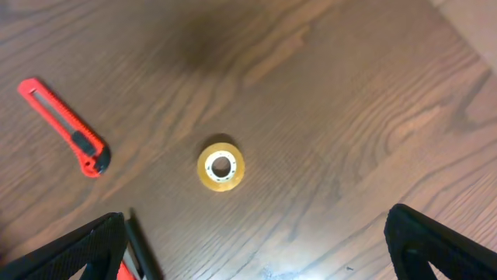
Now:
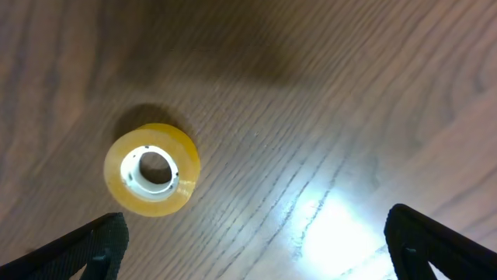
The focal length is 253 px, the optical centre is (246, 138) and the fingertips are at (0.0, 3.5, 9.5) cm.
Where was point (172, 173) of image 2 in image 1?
[230, 171]
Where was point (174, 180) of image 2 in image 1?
[230, 174]
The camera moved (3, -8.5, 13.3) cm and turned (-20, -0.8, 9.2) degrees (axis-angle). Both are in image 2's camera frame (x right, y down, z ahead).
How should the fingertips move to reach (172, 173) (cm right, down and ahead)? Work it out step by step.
Same point in image 1: (230, 171)
Lens distortion: small
Without the rotation = (230, 171) rotated by (20, 0.8, -9.2) degrees = (232, 84)
Disparity in y = 84 - 173 = -89 px
Pixels from centre = 84 - 138 = -54 px
Depth = (focal length * move down - pixels from centre * move ahead) / disparity = (253 * (-8.5) - (-54) * 13.3) / (-89) = (-2150.5 - (-718.2)) / (-89) = -1432.3 / (-89) = 16.1 cm
Right of the camera = (x - centre x) * depth / focal length = (172 - 246) * 16.1 / 253 = -4.7 cm
Down from the camera = (y - centre y) * depth / focal length = (173 - 138) * 16.1 / 253 = 2.2 cm
From the fingertips = (right, down, depth) - fingertips = (-4.7, 2.2, 16.1) - (0.0, 3.5, 9.5) = (-4.7, -1.3, 6.6) cm
Is that point where the fingertips would close? no
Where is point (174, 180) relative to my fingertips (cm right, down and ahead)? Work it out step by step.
Same point in image 1: (230, 174)
Lens distortion: small
Without the rotation = (230, 174) rotated by (20, 0.8, -9.2) degrees = (232, 87)
Disparity in y = 87 - 180 = -93 px
Pixels from centre = 87 - 138 = -51 px
Depth = (focal length * move down - pixels from centre * move ahead) / disparity = (253 * (-8.5) - (-51) * 13.3) / (-93) = (-2150.5 - (-678.3)) / (-93) = -1472.2 / (-93) = 15.8 cm
Right of the camera = (x - centre x) * depth / focal length = (174 - 246) * 15.8 / 253 = -4.5 cm
Down from the camera = (y - centre y) * depth / focal length = (180 - 138) * 15.8 / 253 = 2.6 cm
From the fingertips = (right, down, depth) - fingertips = (-4.5, 2.6, 15.8) - (0.0, 3.5, 9.5) = (-4.5, -0.9, 6.3) cm
Is that point where the fingertips would close? no
